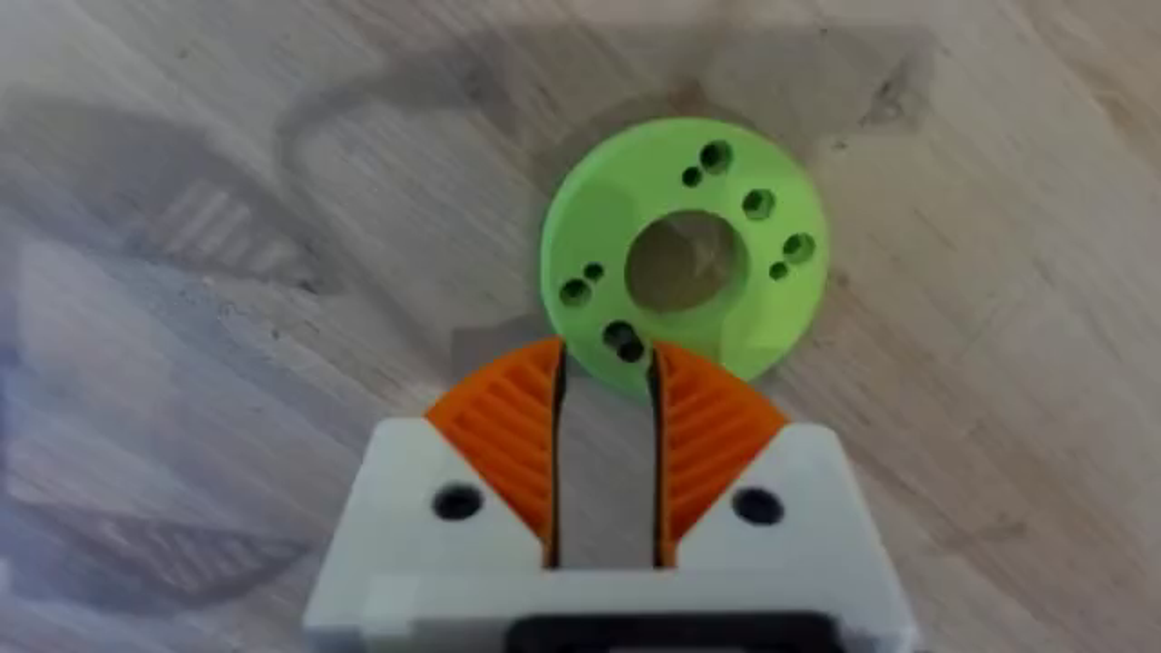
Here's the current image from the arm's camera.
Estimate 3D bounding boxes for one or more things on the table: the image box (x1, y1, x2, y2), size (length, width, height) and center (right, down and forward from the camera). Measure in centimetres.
1. green plastic ring: [541, 118, 829, 395], [8.6, 8.1, 2.1], [3.2, -2.3, 20.8] cm

